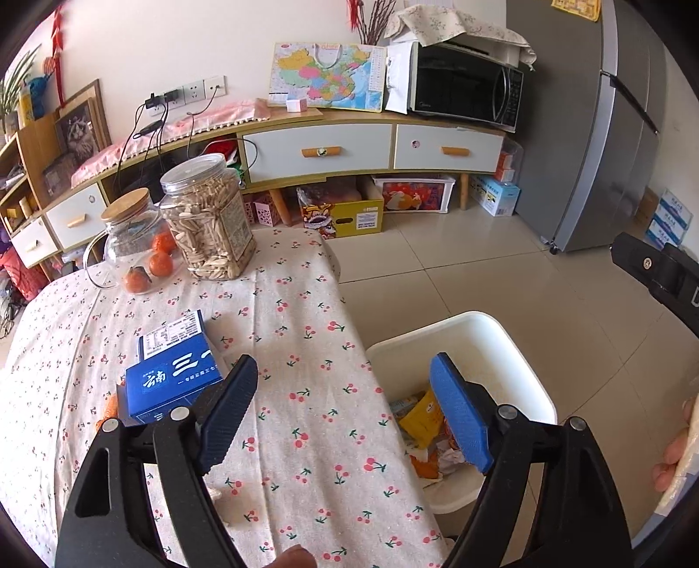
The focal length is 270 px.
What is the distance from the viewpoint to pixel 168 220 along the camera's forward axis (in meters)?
0.268

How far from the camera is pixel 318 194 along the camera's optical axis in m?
0.914

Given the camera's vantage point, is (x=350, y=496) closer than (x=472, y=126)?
Yes

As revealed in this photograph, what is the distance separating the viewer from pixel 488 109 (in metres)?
0.687

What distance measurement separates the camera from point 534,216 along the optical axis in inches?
37.02

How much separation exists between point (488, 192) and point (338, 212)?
734 mm

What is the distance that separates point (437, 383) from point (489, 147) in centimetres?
107.6

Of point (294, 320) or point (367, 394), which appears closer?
point (367, 394)

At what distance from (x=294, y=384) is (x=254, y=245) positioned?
0.727 feet

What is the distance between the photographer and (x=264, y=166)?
2.477 feet

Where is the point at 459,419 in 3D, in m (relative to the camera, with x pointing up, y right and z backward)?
(-0.046, 0.041, -0.081)

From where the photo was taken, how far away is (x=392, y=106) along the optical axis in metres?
0.757

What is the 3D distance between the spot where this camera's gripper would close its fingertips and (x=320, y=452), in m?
0.122

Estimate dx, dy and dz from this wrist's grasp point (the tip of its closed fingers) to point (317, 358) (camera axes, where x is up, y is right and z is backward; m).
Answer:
(-0.034, -0.026, -0.133)

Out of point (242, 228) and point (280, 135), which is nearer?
point (242, 228)

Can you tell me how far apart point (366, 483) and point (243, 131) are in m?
0.848

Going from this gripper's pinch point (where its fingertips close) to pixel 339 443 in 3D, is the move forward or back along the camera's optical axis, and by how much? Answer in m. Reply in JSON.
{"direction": "forward", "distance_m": 0.072}

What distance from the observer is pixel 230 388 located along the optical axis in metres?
0.087

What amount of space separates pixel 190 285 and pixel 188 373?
168mm

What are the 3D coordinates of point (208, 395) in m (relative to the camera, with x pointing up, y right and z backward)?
(-0.037, -0.048, -0.081)

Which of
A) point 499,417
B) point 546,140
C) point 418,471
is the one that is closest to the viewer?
point 499,417

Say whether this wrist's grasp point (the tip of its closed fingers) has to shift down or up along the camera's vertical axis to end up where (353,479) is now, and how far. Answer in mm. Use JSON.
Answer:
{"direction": "down", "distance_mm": 120}

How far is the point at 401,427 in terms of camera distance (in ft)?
1.354

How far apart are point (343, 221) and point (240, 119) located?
0.481m

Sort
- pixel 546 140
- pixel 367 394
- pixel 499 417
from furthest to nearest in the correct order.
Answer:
pixel 546 140
pixel 367 394
pixel 499 417

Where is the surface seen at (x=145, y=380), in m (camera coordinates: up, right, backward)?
(-0.085, -0.184, -0.189)

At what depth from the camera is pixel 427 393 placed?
44.1 centimetres
